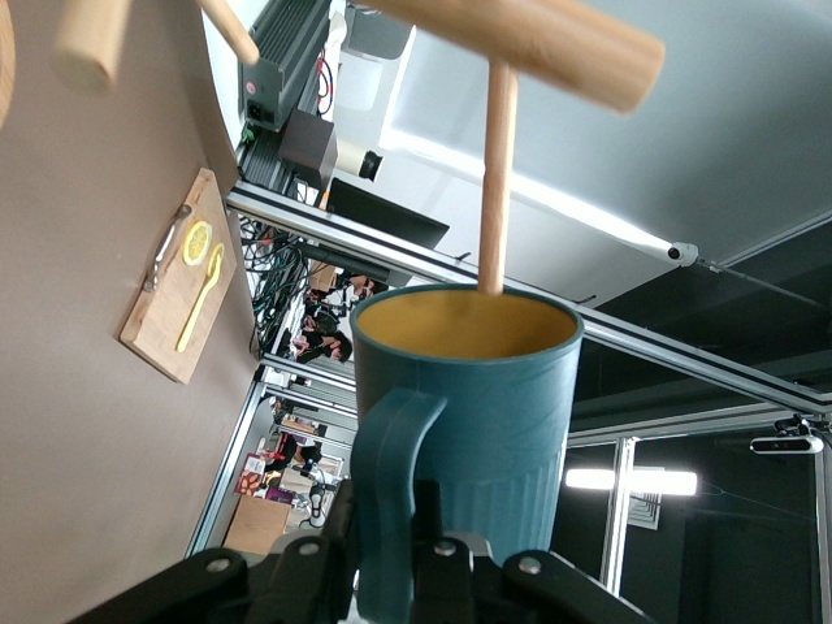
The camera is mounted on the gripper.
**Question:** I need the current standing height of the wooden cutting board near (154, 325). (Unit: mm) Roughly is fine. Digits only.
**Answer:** 18

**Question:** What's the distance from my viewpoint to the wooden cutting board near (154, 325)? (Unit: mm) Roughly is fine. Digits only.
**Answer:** 610

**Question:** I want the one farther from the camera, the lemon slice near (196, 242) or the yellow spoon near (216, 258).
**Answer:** yellow spoon

